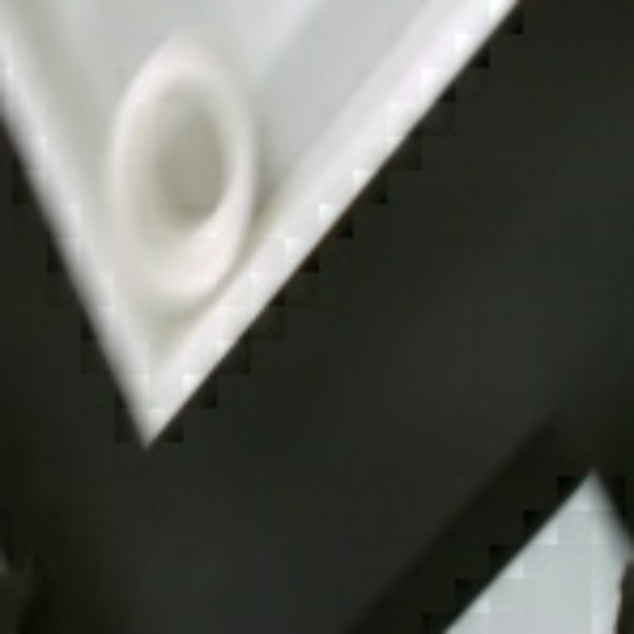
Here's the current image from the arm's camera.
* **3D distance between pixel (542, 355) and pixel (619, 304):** 23 millimeters
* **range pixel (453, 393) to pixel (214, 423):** 69 millimeters
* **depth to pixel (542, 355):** 197 millimeters
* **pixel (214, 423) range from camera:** 193 millimeters
